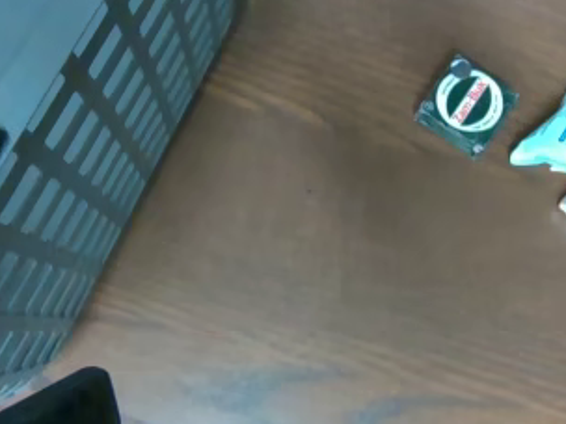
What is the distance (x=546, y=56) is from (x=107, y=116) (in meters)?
0.378

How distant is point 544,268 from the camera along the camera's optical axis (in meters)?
0.463

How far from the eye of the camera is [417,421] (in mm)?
445

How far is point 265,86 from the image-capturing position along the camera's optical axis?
508 mm

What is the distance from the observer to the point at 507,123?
1.611 feet

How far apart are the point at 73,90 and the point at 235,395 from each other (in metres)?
0.268

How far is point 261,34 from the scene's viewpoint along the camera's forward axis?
51.8 cm

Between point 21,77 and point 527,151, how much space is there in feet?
1.200

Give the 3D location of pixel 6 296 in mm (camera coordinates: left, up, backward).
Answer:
(124, -39, -310)

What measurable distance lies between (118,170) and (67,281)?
0.076m

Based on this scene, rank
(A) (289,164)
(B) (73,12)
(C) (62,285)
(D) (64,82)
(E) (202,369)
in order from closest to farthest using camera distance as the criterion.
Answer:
1. (B) (73,12)
2. (D) (64,82)
3. (C) (62,285)
4. (E) (202,369)
5. (A) (289,164)

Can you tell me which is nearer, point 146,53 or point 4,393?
point 146,53

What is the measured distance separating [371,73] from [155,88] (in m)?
0.203

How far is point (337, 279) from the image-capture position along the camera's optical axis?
47.2 centimetres

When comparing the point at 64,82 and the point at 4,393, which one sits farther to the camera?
the point at 4,393

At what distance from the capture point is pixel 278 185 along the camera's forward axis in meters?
0.490

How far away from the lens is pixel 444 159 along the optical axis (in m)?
0.488

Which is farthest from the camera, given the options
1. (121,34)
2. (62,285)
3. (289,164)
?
(289,164)

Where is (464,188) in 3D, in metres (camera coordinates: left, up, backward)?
(-0.149, 0.019, -0.481)

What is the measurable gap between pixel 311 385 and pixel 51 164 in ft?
0.845

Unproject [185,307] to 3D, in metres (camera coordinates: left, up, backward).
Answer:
(0.069, -0.071, -0.474)

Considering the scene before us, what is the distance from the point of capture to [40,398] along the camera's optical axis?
0.091m

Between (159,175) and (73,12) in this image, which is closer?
(73,12)
